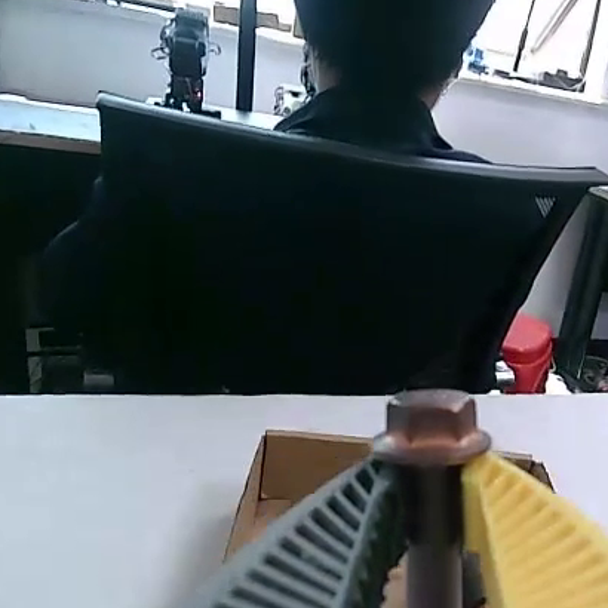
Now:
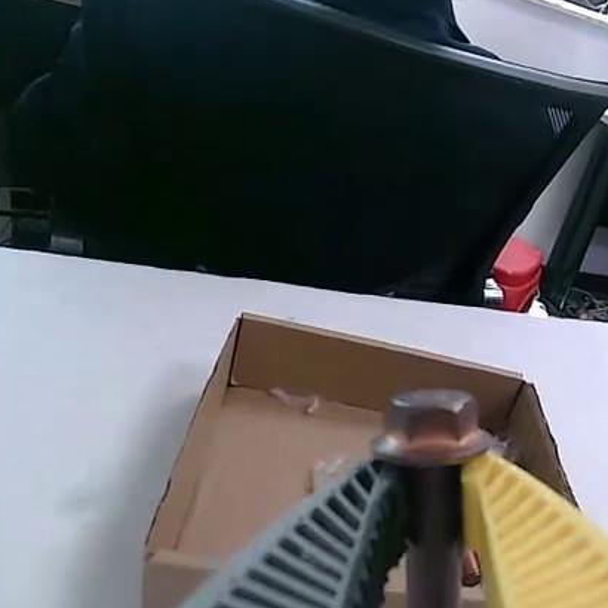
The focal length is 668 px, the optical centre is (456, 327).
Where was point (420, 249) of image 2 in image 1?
[428, 342]
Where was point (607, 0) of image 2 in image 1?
[581, 80]
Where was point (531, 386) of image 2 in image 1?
[541, 465]
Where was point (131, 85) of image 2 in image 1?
[148, 230]
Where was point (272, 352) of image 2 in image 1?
[295, 462]
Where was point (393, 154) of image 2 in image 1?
[392, 259]
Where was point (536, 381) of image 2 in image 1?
[549, 458]
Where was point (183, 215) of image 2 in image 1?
[204, 339]
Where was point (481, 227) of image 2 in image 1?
[483, 314]
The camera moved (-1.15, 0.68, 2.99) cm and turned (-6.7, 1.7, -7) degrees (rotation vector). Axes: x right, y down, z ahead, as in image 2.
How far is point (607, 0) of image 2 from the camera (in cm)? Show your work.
Same point in image 1: (581, 80)
Lens distortion: small
Corrected for the turn = (581, 80) rotated by (6.7, -1.7, 7) degrees = (602, 6)
Shift in y = 6 - 0 = 6 px, too small to triangulate
Depth ~ 198.4 cm
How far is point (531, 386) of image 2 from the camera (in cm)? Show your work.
Same point in image 1: (541, 465)
Lens distortion: small
Corrected for the turn = (541, 465) rotated by (6.7, -1.7, 7) degrees = (507, 393)
Shift in x = 507 - 531 = -24 px
Pixels from centre = 507 - 456 = 51 px
Depth = (focal length * move right - pixels from centre * move ahead) / shift = (668 * (-1.15) - 51 * 2.99) / (-24) = (-768.2 - 152.49) / (-24) = -920.69 / (-24) = 38.4 cm
